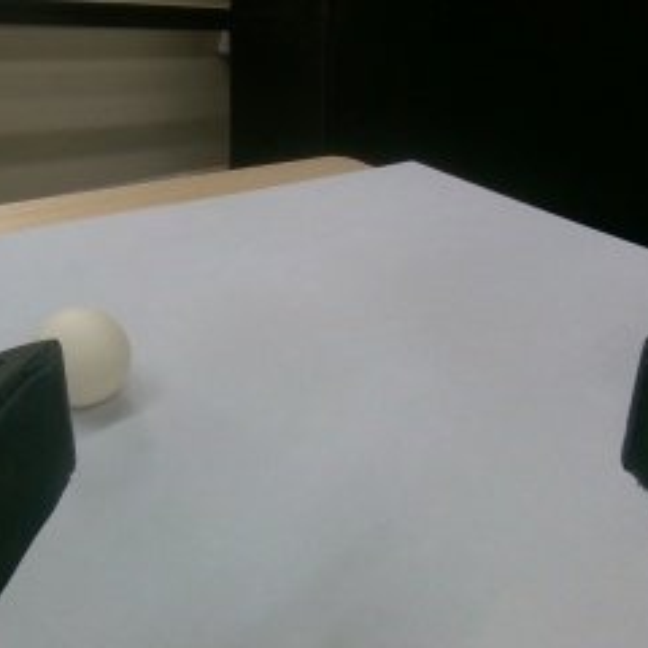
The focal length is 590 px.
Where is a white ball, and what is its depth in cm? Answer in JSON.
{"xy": [87, 330], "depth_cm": 23.0}
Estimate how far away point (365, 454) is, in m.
0.238
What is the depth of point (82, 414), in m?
0.240
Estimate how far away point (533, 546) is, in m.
0.208
